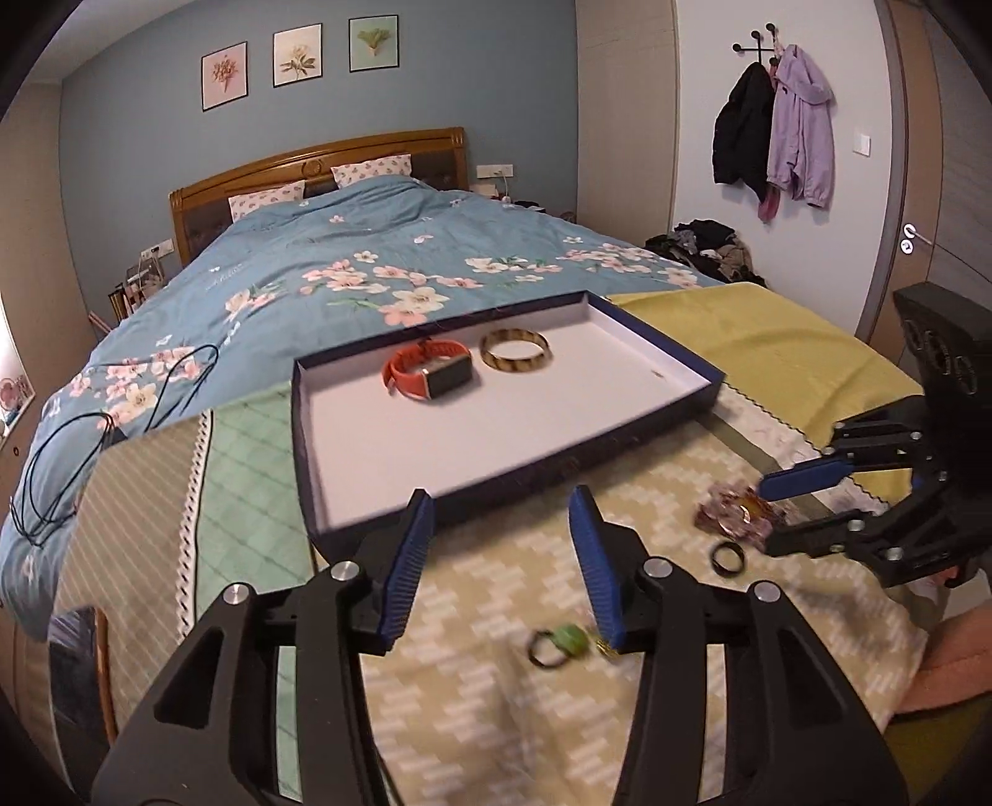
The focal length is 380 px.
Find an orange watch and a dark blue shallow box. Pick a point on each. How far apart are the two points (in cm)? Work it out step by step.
Orange watch: at (428, 372), depth: about 27.4 cm
Dark blue shallow box: at (627, 441), depth: about 23.0 cm
Gap across the image: about 13.9 cm
Depth gap = 27.4 - 23.0 = 4.4 cm
Distance = sqrt(gap across the image^2 + depth gap^2) = sqrt(13.9^2 + 4.4^2) = 14.6 cm
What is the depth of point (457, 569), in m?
0.18
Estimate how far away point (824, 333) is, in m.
0.39
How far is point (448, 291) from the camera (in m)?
0.65
